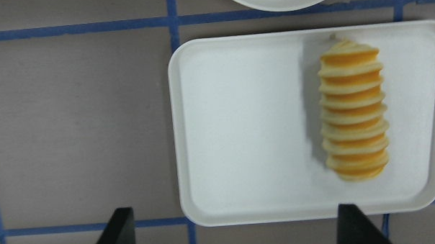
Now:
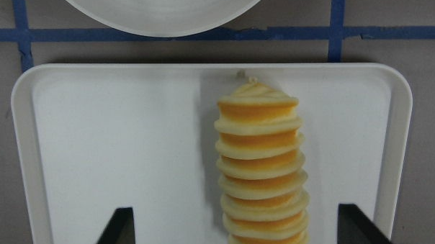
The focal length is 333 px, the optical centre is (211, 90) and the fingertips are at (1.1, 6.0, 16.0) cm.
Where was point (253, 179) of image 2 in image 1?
[353, 108]
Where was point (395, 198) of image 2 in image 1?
out of view
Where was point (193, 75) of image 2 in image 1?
[298, 40]
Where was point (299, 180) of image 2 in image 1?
[383, 107]
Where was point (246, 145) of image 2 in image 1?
[347, 83]
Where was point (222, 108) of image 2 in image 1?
[325, 60]
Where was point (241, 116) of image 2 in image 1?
[343, 63]
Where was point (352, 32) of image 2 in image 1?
out of view
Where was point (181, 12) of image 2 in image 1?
out of view
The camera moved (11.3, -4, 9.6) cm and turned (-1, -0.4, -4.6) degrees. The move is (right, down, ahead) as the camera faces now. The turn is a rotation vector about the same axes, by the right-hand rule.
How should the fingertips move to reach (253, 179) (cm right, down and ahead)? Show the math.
In image 1: (353, 108)
Lens distortion: small
With the camera's turn undone = (353, 108) rotated by (1, 0.4, 4.6) degrees = (354, 114)
Disparity in x = 354 - 253 = 101 px
Pixels from centre = 354 - 211 = 143 px
Depth = (focal length × move right - pixels from centre × move ahead) / disparity = (333 × 11.3 - 143 × 9.6) / 101 = (3762.9 - 1372.8) / 101 = 2390.1 / 101 = 23.7 cm
Right of the camera = (x - centre x) × depth / focal length = (253 - 211) × 23.7 / 333 = 3.0 cm
Down from the camera = (y - centre y) × depth / focal length = (179 - 90) × 23.7 / 333 = 6.3 cm
Offset = (right, down, depth) - fingertips = (3.0, 6.3, 23.7) - (1.1, 6.0, 16.0) = (1.9, 0.3, 7.7) cm
Between the fingers? no
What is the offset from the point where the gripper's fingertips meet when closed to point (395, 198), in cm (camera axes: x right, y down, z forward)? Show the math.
In image 1: out of view, so can't triangulate
Depth ≈ 27.2 cm
Right of the camera = (x - centre x) × depth / focal length = (395 - 211) × 27.2 / 333 = 15.0 cm
Down from the camera = (y - centre y) × depth / focal length = (198 - 90) × 27.2 / 333 = 8.8 cm
Offset = (right, down, depth) - fingertips = (15.0, 8.8, 27.2) - (1.1, 6.0, 16.0) = (13.9, 2.8, 11.2) cm
Between the fingers? no
